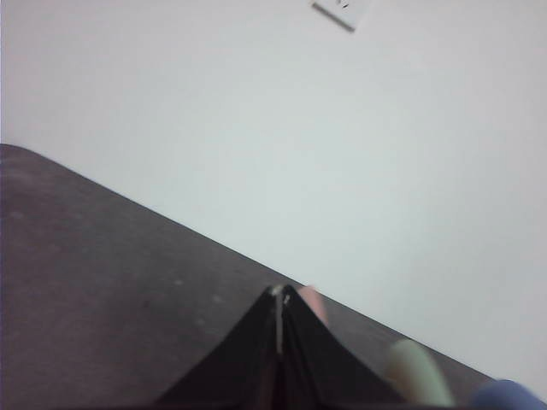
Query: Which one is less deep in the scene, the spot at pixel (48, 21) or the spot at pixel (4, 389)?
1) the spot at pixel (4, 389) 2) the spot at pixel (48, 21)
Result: 1
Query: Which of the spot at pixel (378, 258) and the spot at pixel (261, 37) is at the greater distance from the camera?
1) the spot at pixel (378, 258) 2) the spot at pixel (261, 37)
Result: 1
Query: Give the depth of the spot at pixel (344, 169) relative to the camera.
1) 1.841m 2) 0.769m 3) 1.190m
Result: 2
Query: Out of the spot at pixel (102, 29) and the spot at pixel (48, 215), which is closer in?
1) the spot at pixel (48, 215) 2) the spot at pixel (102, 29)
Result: 1
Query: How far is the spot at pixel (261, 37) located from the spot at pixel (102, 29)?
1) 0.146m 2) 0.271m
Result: 2
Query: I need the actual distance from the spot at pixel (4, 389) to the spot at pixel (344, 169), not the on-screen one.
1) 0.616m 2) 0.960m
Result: 1
